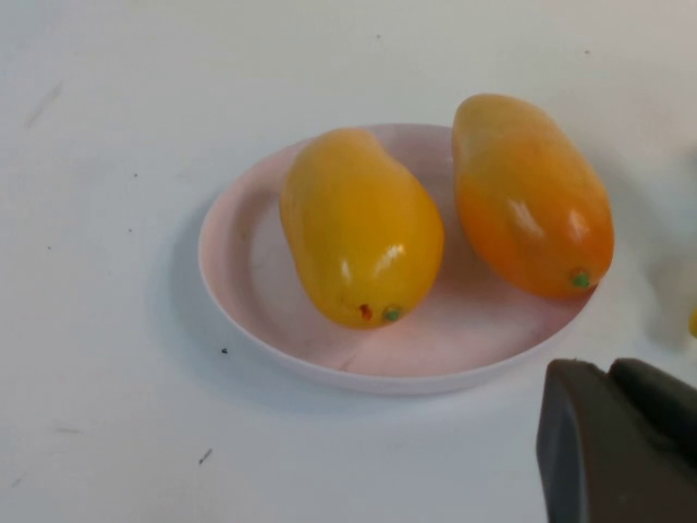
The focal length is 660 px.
1. What depth would a depth sensor at the camera report for the spot at pixel x=625, y=420? I need it in m.
0.090
2. What depth would a depth sensor at the camera report for the spot at pixel x=384, y=108? I need it in m.
0.425
3. What depth would a depth sensor at the camera report for the spot at pixel x=65, y=282? I need it in m.
0.319
4. What depth would a depth sensor at the camera report for the spot at pixel x=329, y=184? I need it in m.
0.256
5. What depth would a depth sensor at the camera report for the spot at pixel x=271, y=437? I need it in m.
0.245
6. What depth would a depth sensor at the camera report for the spot at pixel x=551, y=282? I need it in m.
0.258
7. what depth is the spot at pixel x=164, y=209 at
I need it in m.
0.358
8. Any idea how far the spot at pixel x=551, y=282 is from the spot at pixel x=164, y=209? I need it in m.
0.208
